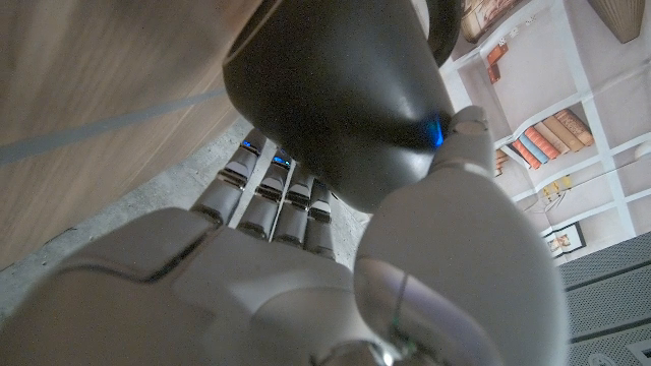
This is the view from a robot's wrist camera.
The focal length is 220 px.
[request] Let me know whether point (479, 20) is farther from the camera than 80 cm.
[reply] no
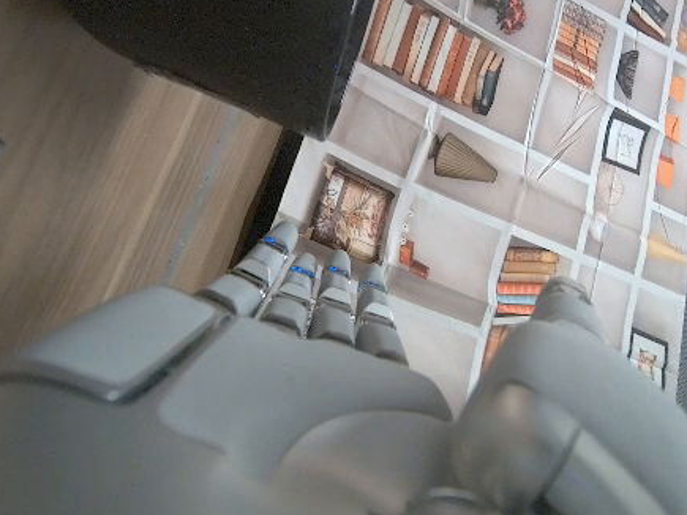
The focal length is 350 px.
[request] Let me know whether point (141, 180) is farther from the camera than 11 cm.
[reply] yes
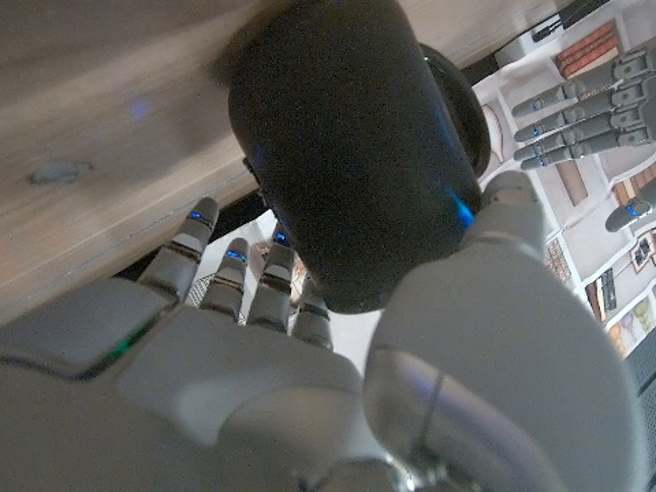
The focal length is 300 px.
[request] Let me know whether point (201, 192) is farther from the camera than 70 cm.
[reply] no
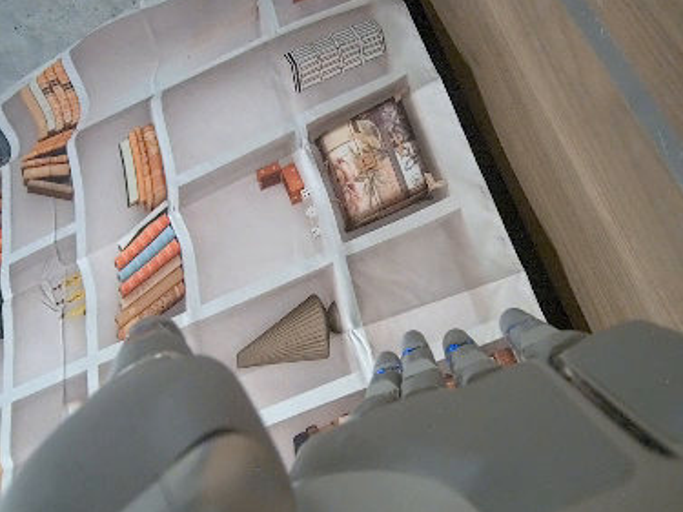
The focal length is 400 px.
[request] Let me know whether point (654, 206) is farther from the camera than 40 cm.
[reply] no
